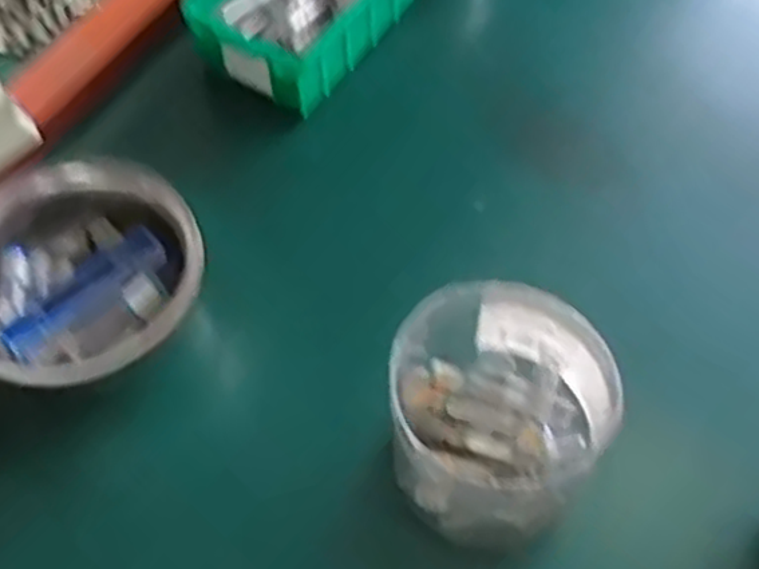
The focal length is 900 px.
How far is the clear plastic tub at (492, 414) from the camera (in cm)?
43.4
